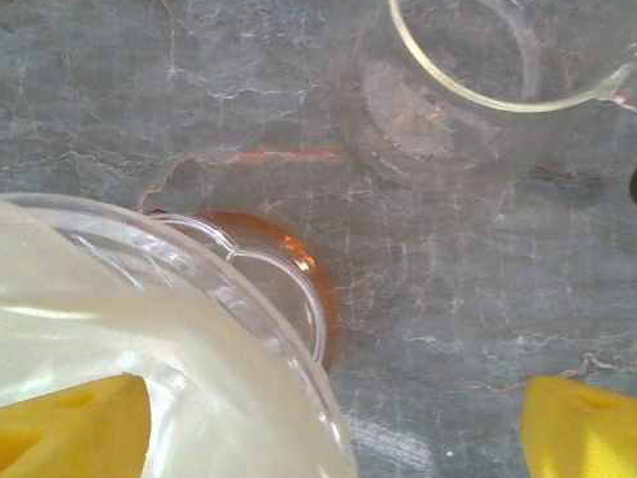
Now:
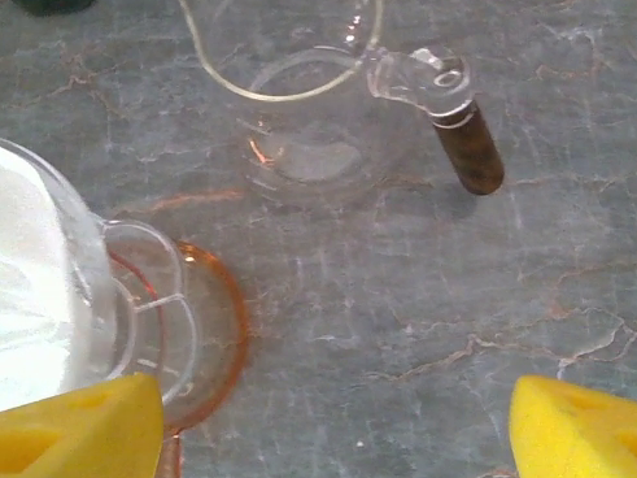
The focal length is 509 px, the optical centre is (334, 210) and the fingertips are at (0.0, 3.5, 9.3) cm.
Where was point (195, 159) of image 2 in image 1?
[284, 103]
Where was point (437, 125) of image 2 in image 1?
out of view
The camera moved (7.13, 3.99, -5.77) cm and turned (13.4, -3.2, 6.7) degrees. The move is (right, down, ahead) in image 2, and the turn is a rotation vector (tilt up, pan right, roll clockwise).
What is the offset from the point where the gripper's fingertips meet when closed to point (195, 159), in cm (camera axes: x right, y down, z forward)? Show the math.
Same point in image 1: (284, 103)
Lens distortion: small
Corrected for the turn = (284, 103) rotated by (-13.4, 3.2, -6.7) degrees = (308, 228)
Shift in x = 308 - 195 = 113 px
Pixels from centre = 308 - 334 = -26 px
Depth = (focal length × move right - pixels from centre × move ahead) / shift = (509 × 7.13 - (-26) × (-5.77)) / 113 = (3629.17 - 150.02) / 113 = 3479.15 / 113 = 30.8 cm
Right of the camera = (x - centre x) × depth / focal length = (195 - 334) × 30.8 / 509 = -8.4 cm
Down from the camera = (y - centre y) × depth / focal length = (159 - 210) × 30.8 / 509 = -3.1 cm
From the fingertips = (right, down, depth) - fingertips = (-8.4, -3.1, 30.8) - (0.0, 3.5, 9.3) = (-8.4, -6.6, 21.5) cm
Between the fingers? no
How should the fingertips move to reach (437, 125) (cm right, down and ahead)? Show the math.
Same point in image 1: out of view, so can't triangulate
Depth ≈ 20.9 cm
Right of the camera = (x - centre x) × depth / focal length = (437 - 334) × 20.9 / 509 = 4.2 cm
Down from the camera = (y - centre y) × depth / focal length = (125 - 210) × 20.9 / 509 = -3.5 cm
From the fingertips = (right, down, depth) - fingertips = (4.2, -3.5, 20.9) - (0.0, 3.5, 9.3) = (4.2, -7.0, 11.6) cm
Between the fingers? no
